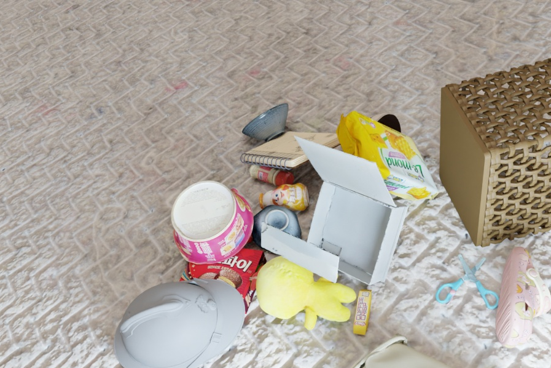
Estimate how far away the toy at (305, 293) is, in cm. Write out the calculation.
Edge pixels: (256, 277), (349, 319)
True span ≈ 19.4 cm
Span in the image = √((349 − 256)² + (319 − 277)²) = 102 px
Focal length ≈ 560 px
Depth = focal length × true span ÷ span in the image = 560 × 19.4 ÷ 102 = 106.5 cm
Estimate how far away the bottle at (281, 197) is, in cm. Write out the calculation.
Edge pixels: (258, 197), (309, 197)
True span ≈ 11.3 cm
Span in the image = 309 − 258 = 51 px
Depth = focal length × true span ÷ span in the image = 560 × 11.3 ÷ 51 = 124.1 cm
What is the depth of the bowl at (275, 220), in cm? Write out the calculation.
Edge pixels: (252, 233), (298, 220)
True span ≈ 10.1 cm
Span in the image = √((298 − 252)² + (233 − 220)²) = 48 px
Depth = focal length × true span ÷ span in the image = 560 × 10.1 ÷ 48 = 117.8 cm
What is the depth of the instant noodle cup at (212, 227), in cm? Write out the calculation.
Edge pixels: (212, 180), (212, 263)
True span ≈ 17.2 cm
Span in the image = 263 − 180 = 83 px
Depth = focal length × true span ÷ span in the image = 560 × 17.2 ÷ 83 = 116.0 cm
